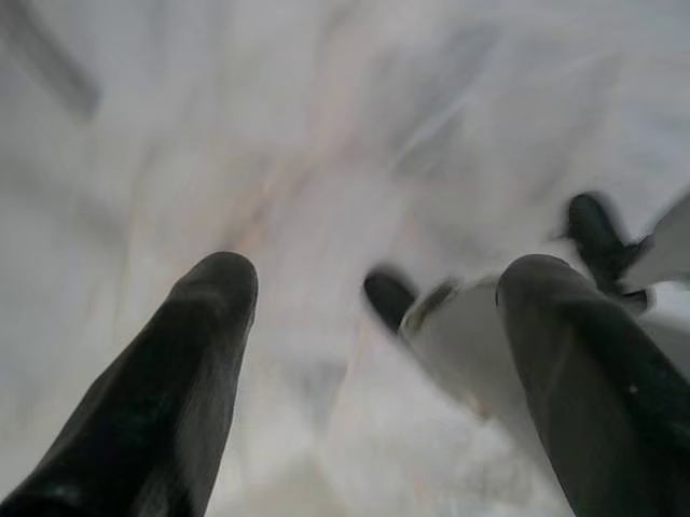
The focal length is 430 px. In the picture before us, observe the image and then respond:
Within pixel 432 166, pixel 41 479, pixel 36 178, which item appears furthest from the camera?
pixel 36 178

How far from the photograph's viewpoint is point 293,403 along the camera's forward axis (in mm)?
622

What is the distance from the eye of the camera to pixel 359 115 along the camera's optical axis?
1.966 ft

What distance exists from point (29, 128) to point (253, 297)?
0.821 meters

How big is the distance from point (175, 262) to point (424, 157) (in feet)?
1.256

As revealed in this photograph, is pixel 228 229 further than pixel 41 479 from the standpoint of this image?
Yes

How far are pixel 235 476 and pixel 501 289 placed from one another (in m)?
0.642

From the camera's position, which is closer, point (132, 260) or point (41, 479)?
point (41, 479)

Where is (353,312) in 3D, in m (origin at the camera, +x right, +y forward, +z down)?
(0.003, 0.612, 0.074)

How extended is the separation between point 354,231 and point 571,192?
319 mm

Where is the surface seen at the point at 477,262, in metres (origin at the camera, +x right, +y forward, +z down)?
(0.178, 0.614, 0.003)

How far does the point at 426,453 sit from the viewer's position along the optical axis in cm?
62.6

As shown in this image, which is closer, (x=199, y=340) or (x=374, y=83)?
(x=199, y=340)

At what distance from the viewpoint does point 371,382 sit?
62.0 centimetres

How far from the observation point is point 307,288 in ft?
2.006

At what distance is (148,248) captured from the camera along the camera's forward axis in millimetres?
623

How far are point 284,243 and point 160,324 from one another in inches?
21.40

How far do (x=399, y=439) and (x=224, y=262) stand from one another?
59.9 cm

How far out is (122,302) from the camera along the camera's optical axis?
630mm

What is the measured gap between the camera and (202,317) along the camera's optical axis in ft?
0.237

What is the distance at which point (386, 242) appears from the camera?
605 millimetres

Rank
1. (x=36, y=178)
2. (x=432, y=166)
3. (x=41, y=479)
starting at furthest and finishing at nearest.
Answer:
(x=36, y=178) > (x=432, y=166) > (x=41, y=479)

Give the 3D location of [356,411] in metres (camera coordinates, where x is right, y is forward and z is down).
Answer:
(0.008, 0.622, 0.218)
